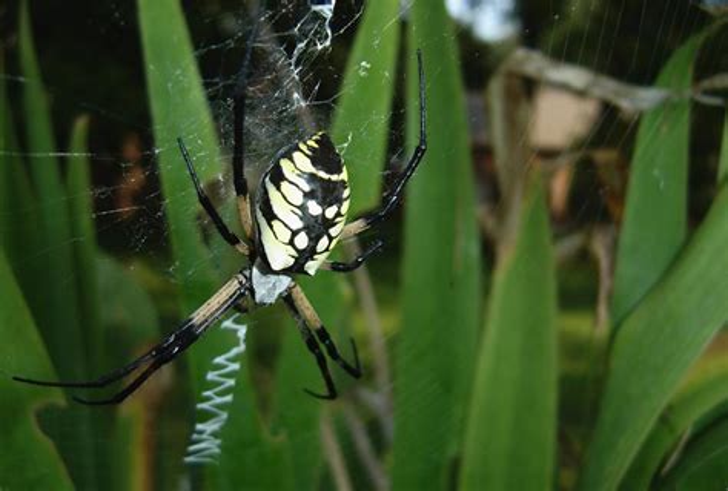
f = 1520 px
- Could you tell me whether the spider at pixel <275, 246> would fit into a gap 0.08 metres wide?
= yes
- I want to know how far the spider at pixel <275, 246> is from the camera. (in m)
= 0.213
